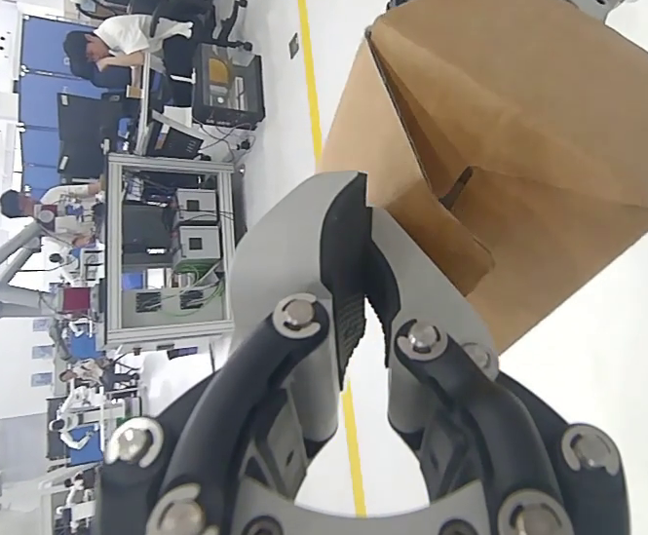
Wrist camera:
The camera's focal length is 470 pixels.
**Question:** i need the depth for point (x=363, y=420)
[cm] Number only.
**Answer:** 212

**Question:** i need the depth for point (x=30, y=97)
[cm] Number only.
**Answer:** 655

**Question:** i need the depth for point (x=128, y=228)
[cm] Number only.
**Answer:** 354

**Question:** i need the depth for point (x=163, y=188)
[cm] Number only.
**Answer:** 341

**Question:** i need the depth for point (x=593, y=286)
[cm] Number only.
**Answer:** 47

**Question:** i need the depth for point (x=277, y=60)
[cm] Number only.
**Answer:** 281

